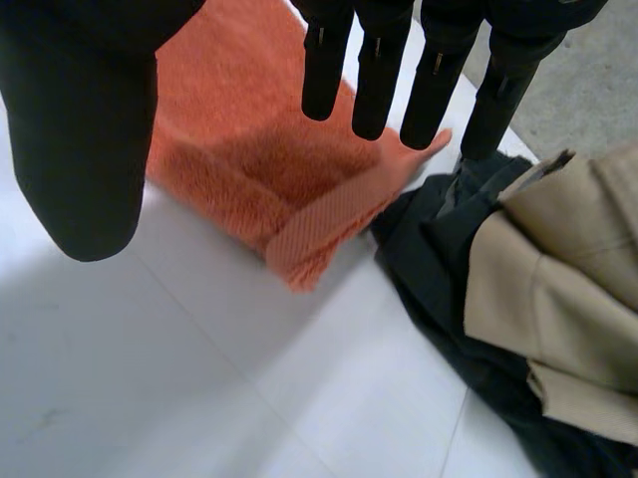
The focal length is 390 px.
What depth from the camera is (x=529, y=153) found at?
557 mm

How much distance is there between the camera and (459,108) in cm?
51.2

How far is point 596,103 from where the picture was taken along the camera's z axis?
49.6 cm

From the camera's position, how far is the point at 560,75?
502mm

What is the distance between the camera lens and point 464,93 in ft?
1.752

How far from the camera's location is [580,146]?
527 mm

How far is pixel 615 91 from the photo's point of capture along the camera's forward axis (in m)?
0.482

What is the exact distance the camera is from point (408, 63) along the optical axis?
490mm

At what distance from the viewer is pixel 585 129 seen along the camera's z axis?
1.692 ft

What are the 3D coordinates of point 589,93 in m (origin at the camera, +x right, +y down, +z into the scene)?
(0.349, -0.182, 0.495)
